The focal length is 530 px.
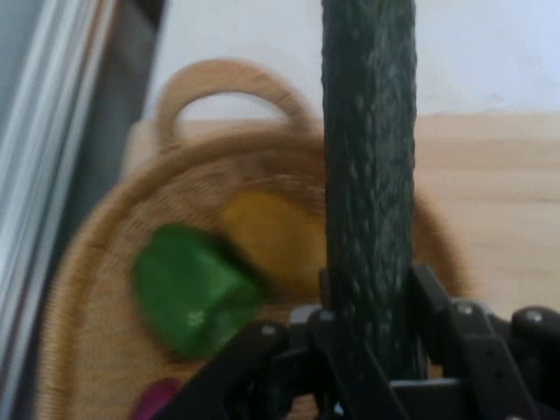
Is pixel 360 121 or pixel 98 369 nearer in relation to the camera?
pixel 360 121

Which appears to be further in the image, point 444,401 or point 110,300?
point 110,300

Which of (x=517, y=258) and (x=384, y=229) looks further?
(x=517, y=258)

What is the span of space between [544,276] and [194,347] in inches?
9.30

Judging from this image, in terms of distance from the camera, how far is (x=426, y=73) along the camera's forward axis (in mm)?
431

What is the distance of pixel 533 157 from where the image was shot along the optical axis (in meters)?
0.375

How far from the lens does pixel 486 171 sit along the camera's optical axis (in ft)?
1.247

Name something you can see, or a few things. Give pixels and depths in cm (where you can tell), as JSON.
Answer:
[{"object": "green pepper", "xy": [188, 289], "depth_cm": 35.8}, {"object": "cucumber", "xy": [369, 175], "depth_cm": 16.4}, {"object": "basket", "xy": [87, 289]}]

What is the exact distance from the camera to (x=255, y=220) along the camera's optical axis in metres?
0.363

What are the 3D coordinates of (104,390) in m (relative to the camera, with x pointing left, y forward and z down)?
(0.124, 0.376, 0.128)

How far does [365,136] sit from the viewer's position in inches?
6.45

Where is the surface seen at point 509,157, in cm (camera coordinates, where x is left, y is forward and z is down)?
(-16.3, 37.9, -3.7)

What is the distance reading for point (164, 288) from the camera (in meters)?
0.366

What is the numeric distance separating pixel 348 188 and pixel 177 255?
22.4 centimetres

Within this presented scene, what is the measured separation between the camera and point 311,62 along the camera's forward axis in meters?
0.452

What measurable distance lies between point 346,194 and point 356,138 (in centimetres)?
1.8

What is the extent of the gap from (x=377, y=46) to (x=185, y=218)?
0.258m

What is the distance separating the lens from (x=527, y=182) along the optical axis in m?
0.371
